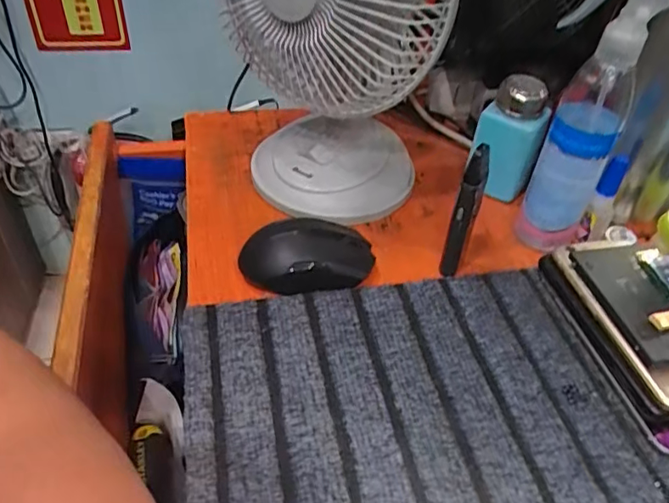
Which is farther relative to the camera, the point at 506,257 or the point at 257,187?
the point at 257,187

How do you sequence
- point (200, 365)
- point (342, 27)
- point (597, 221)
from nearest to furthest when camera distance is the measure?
1. point (200, 365)
2. point (342, 27)
3. point (597, 221)

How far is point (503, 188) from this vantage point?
0.510 m

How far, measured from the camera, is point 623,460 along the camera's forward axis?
32.5 centimetres

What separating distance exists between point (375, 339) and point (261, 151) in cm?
25.8

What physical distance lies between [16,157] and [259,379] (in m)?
1.229

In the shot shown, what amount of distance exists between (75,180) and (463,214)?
1240 mm

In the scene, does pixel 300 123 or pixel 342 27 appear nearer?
pixel 342 27

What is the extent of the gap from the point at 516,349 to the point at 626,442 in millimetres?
85

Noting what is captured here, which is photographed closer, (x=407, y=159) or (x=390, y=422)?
(x=390, y=422)

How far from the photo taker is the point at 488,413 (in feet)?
1.129

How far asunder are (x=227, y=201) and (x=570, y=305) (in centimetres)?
30.0

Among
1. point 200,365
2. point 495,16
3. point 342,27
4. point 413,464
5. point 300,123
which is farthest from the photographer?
point 300,123

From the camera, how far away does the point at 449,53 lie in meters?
0.575

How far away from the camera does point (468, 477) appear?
31.3 centimetres

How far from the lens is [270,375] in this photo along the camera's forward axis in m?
0.357

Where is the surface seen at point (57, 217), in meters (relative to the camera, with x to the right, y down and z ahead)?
(-0.729, -0.090, 1.437)

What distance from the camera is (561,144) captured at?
16.34 inches

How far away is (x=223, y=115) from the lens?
2.101 feet

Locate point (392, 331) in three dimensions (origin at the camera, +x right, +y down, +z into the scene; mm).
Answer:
(41, 57, 388)

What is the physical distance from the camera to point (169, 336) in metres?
0.514

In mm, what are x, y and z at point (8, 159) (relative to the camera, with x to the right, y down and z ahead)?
(-777, -220, 1304)

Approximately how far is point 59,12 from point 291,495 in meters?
1.518
